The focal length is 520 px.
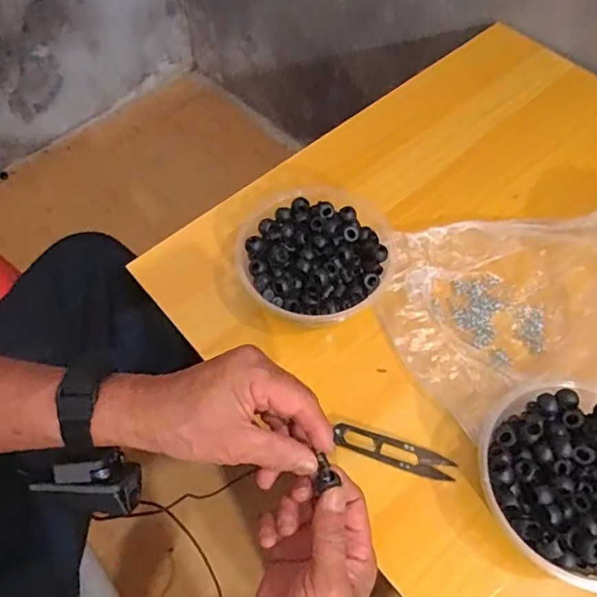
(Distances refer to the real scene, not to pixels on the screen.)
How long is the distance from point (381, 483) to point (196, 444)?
170 mm

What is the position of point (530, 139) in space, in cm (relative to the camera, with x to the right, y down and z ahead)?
(26.9, -18.5, 60.9)

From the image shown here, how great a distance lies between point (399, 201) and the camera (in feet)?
1.880

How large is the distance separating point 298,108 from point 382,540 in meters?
0.964

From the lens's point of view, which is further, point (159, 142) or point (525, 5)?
point (159, 142)

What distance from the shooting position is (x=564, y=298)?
1.638 ft

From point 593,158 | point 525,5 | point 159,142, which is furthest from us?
point 159,142

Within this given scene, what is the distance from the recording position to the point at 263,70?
1.221 m

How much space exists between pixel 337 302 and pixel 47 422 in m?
0.246

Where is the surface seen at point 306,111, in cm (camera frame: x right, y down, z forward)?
(1.7, -41.0, 114.7)

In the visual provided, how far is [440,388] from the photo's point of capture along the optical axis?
0.466 metres

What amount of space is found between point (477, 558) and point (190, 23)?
1.358 meters

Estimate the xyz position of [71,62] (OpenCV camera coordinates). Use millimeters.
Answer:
(-535, -558, 1237)

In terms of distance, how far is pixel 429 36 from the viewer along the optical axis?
2.641 ft

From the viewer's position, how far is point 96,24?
1217 millimetres

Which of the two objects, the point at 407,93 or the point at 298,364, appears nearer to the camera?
the point at 298,364

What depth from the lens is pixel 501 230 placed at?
0.536 m

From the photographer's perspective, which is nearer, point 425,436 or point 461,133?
point 425,436

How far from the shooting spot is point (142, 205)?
124.8 centimetres

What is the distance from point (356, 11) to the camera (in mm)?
913

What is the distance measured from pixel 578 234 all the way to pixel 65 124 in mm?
1250

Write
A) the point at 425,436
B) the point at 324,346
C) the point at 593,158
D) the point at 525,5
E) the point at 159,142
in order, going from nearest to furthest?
the point at 425,436 < the point at 324,346 < the point at 593,158 < the point at 525,5 < the point at 159,142

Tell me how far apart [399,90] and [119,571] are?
84.0 cm
